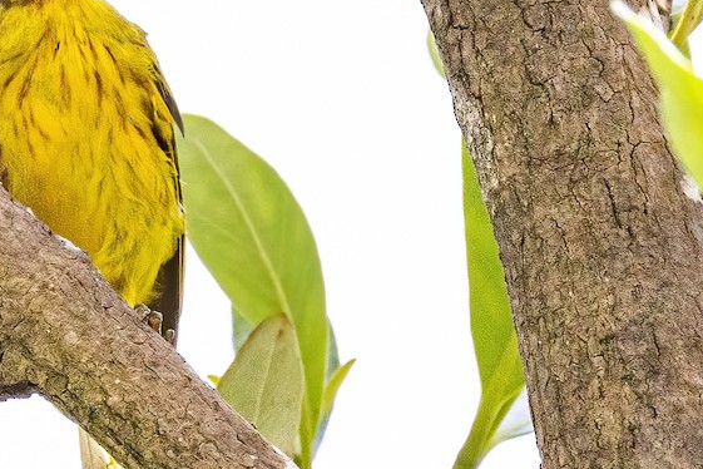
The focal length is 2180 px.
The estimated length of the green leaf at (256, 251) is 62 mm.
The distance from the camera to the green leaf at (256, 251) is 365 mm.
